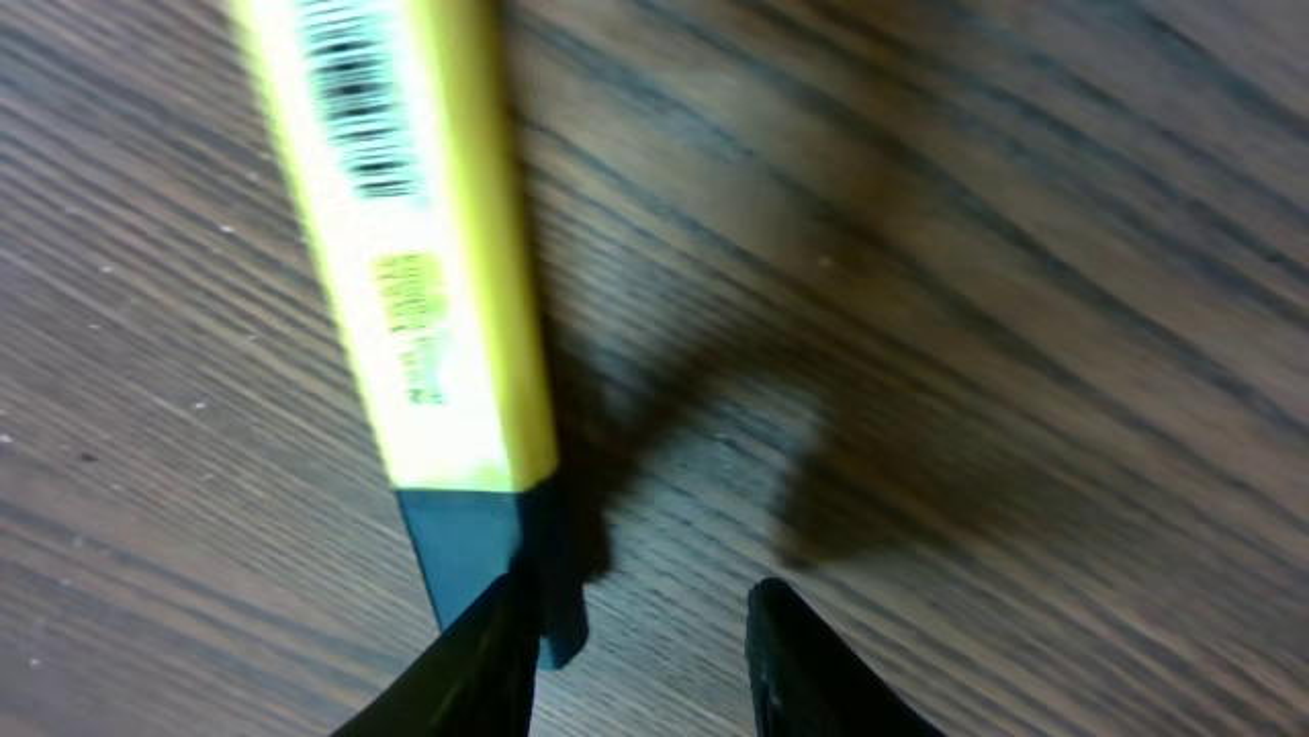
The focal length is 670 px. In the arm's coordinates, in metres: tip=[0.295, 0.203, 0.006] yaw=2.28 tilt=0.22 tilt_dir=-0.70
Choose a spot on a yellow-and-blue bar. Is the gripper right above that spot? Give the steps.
Yellow-and-blue bar: at (379, 72)
Where the gripper would land: (666, 544)
Gap right in the picture ≈ -0.033 m
Gap up in the picture ≈ 0.069 m
Picture right, in the arm's axes = (cos(yaw), sin(yaw)) = (cos(2.28), sin(2.28)) = (-0.651, 0.759)
Picture up, in the arm's axes = (-sin(yaw), cos(yaw)) = (-0.759, -0.651)
Move = gap right × picture right + gap up × picture up = -0.033 × (-0.651, 0.759) + 0.069 × (-0.759, -0.651) = (-0.031, -0.070) m
New position = tip + move = (0.295, 0.203) + (-0.031, -0.070) = (0.264, 0.133) m
Distance to move = √((-0.031)² + (-0.070)²) = 0.077 m
Lined up (within 0.02 m)? 0.077 ≥ 0.02, so no
